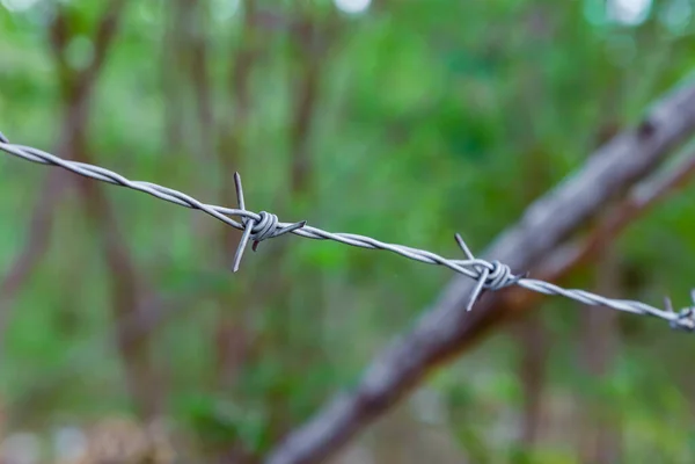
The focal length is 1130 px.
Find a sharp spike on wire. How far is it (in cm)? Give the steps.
Pixel: (244, 222)
Edges: (238, 172), (238, 269)
Span in the image = 269 - 172 = 97 px
Real span ≈ 3.6 cm
Distance from the camera = focal length × real span / span in the image = 1130 × 3.6 / 97 = 41.9 cm
